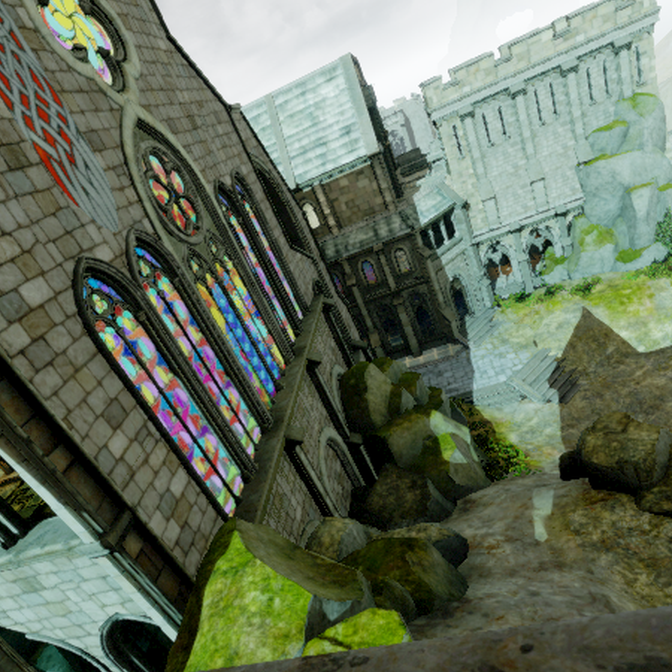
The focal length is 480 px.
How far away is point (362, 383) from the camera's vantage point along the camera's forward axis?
75.0ft

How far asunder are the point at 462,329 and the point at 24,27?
3145 centimetres

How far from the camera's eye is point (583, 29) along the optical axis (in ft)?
100

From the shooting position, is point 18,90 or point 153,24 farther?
point 153,24

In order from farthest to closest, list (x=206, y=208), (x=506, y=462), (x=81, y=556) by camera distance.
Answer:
(x=506, y=462) → (x=206, y=208) → (x=81, y=556)

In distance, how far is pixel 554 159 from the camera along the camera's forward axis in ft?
111

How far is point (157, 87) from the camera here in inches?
610

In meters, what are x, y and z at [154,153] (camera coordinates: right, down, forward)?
(-5.18, -5.17, 14.02)

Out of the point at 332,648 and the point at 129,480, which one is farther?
the point at 129,480

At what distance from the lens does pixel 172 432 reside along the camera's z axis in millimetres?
24388

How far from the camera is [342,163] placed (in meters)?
32.6

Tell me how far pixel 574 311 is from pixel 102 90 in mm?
30239

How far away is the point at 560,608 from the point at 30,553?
1036cm

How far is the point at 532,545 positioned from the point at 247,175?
1769 centimetres

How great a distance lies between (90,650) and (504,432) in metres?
22.5

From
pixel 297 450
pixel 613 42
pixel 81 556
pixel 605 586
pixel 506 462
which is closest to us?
pixel 81 556

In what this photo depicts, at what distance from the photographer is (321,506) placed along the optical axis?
16.0 metres

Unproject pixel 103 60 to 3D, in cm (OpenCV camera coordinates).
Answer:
(-630, -742, 1349)

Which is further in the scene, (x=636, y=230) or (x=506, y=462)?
(x=636, y=230)

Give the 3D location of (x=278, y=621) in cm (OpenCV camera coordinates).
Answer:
(-84, 419, 671)

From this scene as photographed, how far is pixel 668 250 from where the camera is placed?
33.3 m

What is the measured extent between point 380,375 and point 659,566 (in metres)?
13.7

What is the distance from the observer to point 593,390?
91.6 ft
